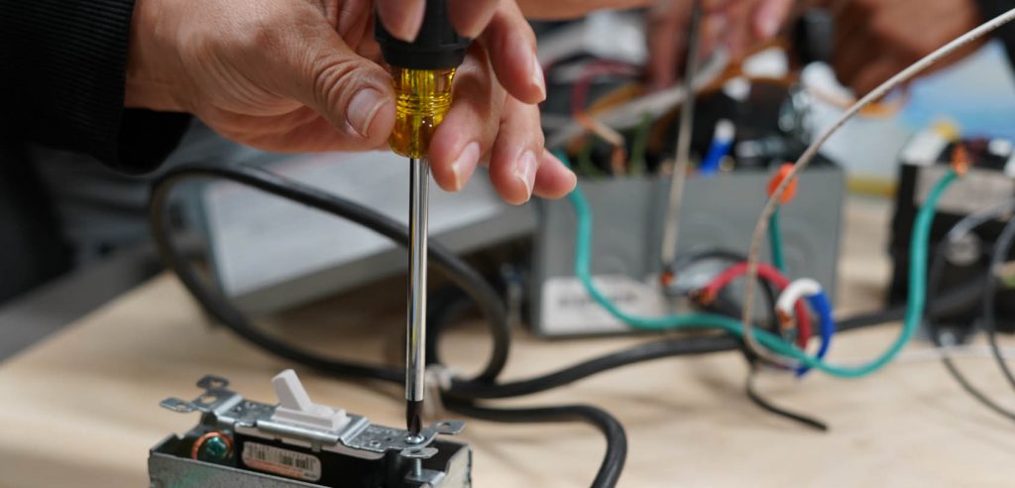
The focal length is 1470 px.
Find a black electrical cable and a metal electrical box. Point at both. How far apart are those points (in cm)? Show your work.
Black electrical cable: pixel (334, 207), depth ≈ 66.5 cm
Metal electrical box: pixel (698, 231), depth ≈ 80.6 cm
Gap across the image ≈ 18.3 cm
Depth gap = 80.6 - 66.5 = 14.1 cm
Total distance = √(gap across the image² + depth gap²) = √(18.3² + 14.1²) = 23.1 cm
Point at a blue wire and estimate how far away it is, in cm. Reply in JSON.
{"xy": [826, 326], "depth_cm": 72.9}
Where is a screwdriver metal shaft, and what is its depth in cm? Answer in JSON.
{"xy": [417, 296], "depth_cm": 56.9}
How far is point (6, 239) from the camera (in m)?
0.983
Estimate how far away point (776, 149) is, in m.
0.855
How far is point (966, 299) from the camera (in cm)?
78.6
